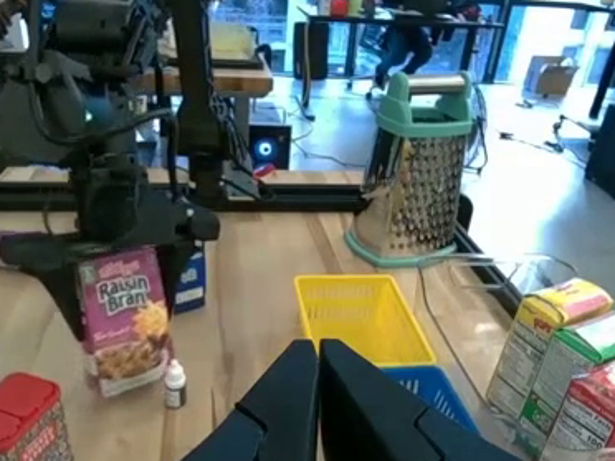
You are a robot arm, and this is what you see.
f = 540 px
camera to the yellow tray at 354,306 distance pls
(in inches) Answer in JSON.
Answer: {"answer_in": 23.8}
Give me the width of the pink Raisin Bran carton at 126,342, please. (in inches) Answer in JSON.
Answer: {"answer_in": 2.9}
Tell me how far into the scene the pink Raisin Bran carton at 126,342 sits, measured from the camera. (in inches) Answer in JSON.
Answer: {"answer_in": 18.5}
distance the pink Raisin Bran carton at 126,342 and the yellow tray at 354,306
(in inches) Answer in JSON.
Answer: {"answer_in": 10.1}
Along whichever side is longest, how long is the pink Raisin Bran carton at 126,342 in inches? Answer in JSON.
Answer: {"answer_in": 4.9}
